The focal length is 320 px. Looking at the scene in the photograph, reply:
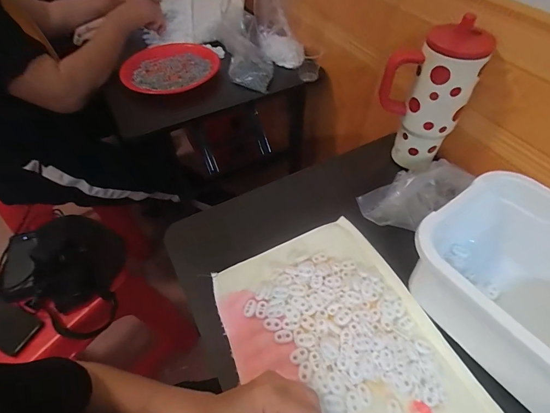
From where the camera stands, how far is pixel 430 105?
47.5cm

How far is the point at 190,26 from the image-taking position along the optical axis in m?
0.92

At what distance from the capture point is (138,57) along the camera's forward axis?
875mm

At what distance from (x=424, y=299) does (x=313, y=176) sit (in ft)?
0.89

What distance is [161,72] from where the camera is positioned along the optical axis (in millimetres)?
824

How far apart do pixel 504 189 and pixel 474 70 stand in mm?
163

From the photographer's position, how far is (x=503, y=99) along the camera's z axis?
0.47 meters

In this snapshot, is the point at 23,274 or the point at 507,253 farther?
the point at 23,274

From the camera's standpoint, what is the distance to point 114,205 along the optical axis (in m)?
1.04

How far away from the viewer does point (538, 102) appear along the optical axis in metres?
0.43

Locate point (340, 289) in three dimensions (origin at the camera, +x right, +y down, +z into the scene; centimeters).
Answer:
(8.7, 10.9, 42.5)

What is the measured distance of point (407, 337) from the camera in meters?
0.39

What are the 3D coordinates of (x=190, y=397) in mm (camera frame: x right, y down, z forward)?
(-89, 201, 339)

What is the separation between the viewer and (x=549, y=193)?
380 mm

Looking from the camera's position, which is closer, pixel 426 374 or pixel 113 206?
pixel 426 374

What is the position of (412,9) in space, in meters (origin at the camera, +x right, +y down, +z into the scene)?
(0.244, -0.349, 0.569)

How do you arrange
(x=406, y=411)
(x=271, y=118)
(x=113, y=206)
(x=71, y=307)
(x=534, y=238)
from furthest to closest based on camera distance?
(x=113, y=206), (x=271, y=118), (x=71, y=307), (x=534, y=238), (x=406, y=411)

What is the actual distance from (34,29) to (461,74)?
1.06m

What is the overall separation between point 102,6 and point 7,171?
573 millimetres

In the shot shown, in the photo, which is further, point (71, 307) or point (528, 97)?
point (71, 307)

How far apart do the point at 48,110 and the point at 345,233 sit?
78.1 centimetres

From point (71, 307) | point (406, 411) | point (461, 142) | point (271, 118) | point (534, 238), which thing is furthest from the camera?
point (271, 118)

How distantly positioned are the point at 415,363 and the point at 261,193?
33.1cm
